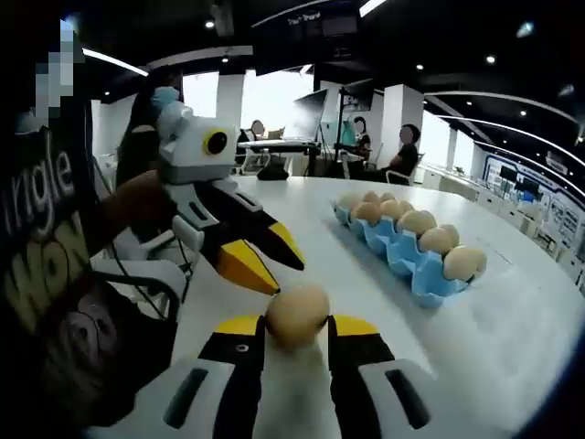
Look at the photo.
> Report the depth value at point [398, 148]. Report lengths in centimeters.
Approx. 354 cm.
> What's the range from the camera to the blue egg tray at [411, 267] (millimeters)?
Approx. 165 mm.
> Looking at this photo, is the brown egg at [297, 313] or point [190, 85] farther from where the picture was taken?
Point [190, 85].
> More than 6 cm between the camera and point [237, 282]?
Yes.
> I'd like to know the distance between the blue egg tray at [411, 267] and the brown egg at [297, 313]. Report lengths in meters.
Approx. 0.13 m.
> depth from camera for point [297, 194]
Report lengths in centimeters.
Approx. 47 cm.
